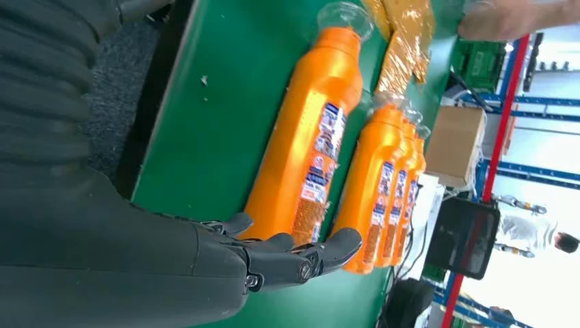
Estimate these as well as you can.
Could you estimate how far the surface at 393,288 is from the camera? Report lengths in cm. Round it. Answer: 81 centimeters
